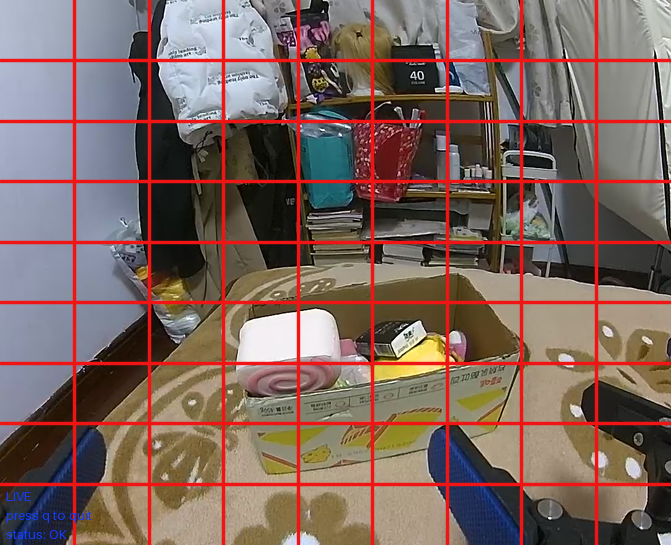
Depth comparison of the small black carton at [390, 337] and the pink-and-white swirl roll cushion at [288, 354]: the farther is the small black carton.
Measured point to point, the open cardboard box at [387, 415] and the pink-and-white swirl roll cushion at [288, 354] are 10.6 cm apart.
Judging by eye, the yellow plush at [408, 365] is 35.1 cm from the camera.
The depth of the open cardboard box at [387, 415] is 30.6 cm.
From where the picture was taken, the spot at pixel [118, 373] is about 117.6 cm away.
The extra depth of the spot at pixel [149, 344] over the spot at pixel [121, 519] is 106.3 cm.
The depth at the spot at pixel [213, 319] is 63.0 cm.
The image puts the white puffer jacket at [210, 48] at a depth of 86.1 cm.
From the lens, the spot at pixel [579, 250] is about 141.6 cm away.
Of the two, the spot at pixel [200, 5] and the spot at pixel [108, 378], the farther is the spot at pixel [108, 378].
